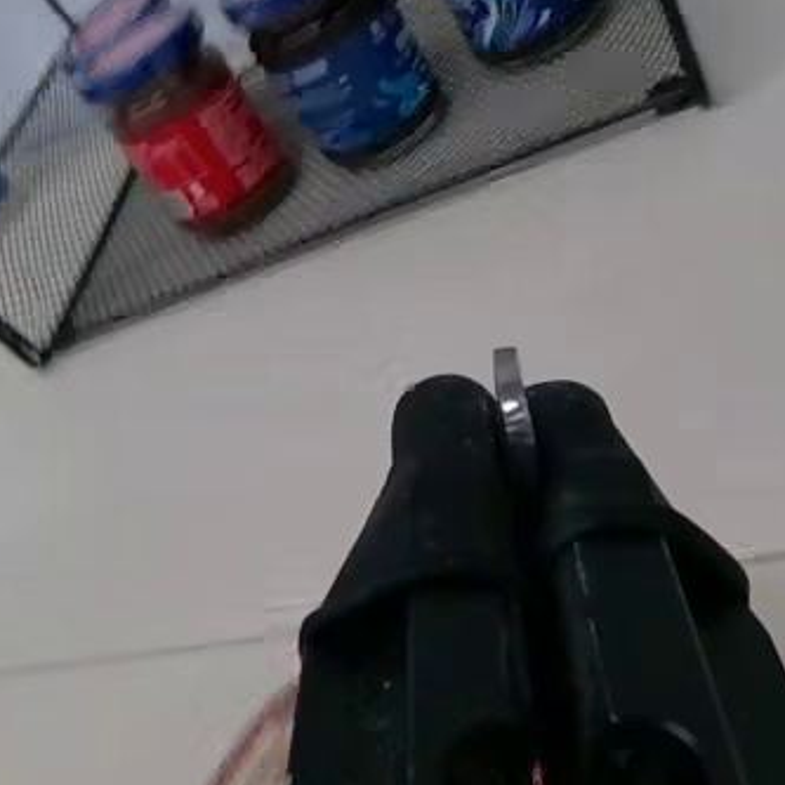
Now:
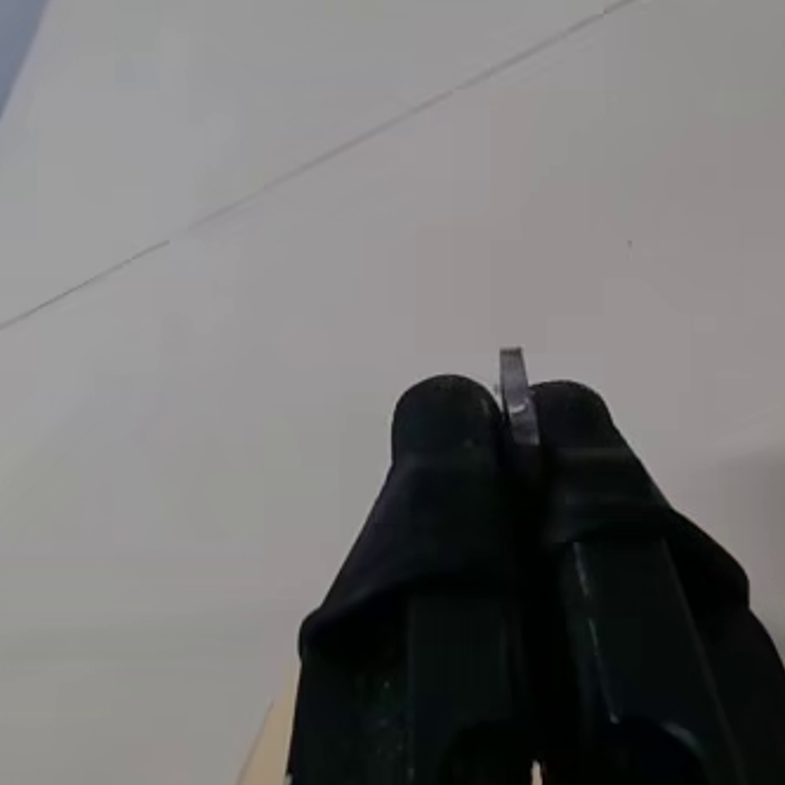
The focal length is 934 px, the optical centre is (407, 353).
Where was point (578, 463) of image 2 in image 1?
on the gripper
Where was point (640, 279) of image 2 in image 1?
out of view
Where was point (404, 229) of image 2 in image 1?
out of view
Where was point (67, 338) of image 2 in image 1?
out of view
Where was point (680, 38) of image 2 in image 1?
[250, 704]
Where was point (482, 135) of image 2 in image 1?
[76, 736]
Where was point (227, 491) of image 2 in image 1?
out of view
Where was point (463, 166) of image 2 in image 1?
[52, 767]
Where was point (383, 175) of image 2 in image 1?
out of view
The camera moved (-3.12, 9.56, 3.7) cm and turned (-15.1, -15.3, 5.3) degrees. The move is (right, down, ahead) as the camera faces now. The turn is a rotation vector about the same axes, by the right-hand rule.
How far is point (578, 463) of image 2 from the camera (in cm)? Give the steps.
In image 1: it moves with the camera, so can't triangulate
Depth ≈ 7.8 cm
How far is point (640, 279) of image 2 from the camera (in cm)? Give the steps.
In image 1: out of view, so can't triangulate
Depth ≈ 18.7 cm
